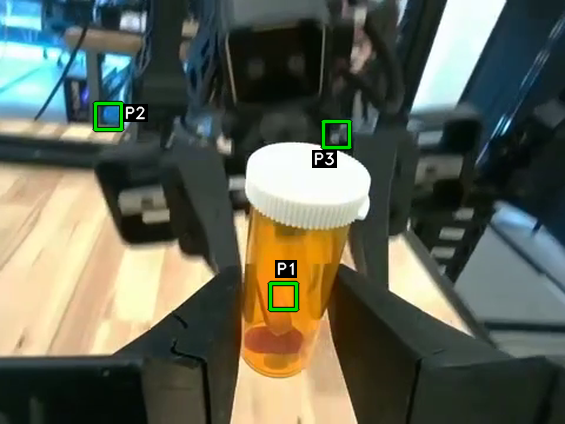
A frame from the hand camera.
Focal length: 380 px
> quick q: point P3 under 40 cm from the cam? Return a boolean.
True
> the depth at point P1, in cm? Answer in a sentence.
The depth of point P1 is 9.1 cm.
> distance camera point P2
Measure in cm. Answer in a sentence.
From the lens, point P2 is about 199.1 cm away.
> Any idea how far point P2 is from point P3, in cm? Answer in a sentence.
The distance from point P2 to point P3 is 210.2 cm.
